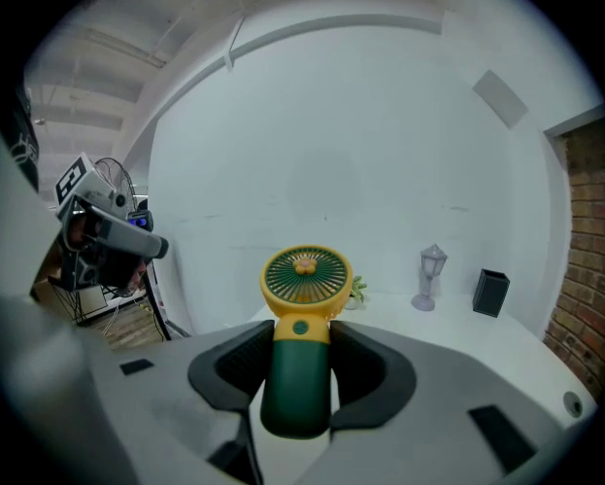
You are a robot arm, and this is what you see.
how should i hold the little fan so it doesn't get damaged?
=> grip it gently by the green handle and keep pressure off the round grille.
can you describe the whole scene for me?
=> a gripper is holding a yellow and green handheld fan in front of a white table against a white wall. a small plant, a pale lantern-shaped ornament and a black container sit on the table. there's a brick wall on the right and some robot-looking equipment on the left.
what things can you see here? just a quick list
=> handheld fan, small plant, lantern-shaped ornament, black cup, gripper
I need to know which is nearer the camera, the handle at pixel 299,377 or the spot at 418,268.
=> The handle at pixel 299,377 sits closer.
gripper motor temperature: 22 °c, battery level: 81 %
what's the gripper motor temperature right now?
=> the gripper motor is at 22 °c.
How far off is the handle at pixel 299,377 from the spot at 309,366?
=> I get 0.9 cm.
